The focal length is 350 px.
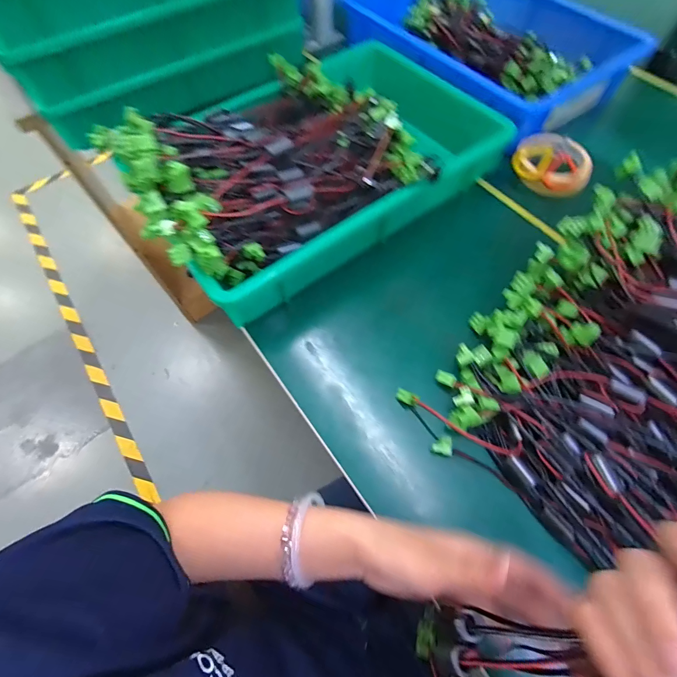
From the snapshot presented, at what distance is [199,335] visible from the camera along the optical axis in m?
1.326

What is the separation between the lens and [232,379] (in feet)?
3.931

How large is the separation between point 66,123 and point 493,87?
641mm

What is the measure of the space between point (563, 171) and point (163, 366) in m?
1.282

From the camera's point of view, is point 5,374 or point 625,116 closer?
point 625,116

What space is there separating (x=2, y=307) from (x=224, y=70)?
1.541 metres

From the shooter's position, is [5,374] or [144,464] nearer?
[144,464]

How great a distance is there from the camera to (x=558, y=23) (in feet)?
2.048

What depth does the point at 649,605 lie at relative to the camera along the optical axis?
0.502 feet

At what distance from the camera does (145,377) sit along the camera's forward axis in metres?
1.271

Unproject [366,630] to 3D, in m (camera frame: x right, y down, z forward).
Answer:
(0.032, 0.335, 0.407)

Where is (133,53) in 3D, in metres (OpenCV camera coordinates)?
(-0.306, -0.425, 0.528)

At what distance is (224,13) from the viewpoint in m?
0.545

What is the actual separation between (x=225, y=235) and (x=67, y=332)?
4.552 ft

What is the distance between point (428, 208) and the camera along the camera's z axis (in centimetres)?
48.0

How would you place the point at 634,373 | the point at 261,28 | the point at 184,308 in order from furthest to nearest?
the point at 184,308 > the point at 261,28 > the point at 634,373

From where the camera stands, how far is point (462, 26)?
63.4 centimetres

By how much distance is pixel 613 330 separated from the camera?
0.353 meters

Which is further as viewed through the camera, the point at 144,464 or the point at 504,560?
the point at 144,464

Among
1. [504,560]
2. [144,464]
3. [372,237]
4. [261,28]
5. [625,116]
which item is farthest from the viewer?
[144,464]

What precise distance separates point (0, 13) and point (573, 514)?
80.4 cm

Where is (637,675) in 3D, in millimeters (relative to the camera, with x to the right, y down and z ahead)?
(125, 141, 148)

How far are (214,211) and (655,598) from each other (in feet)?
1.300
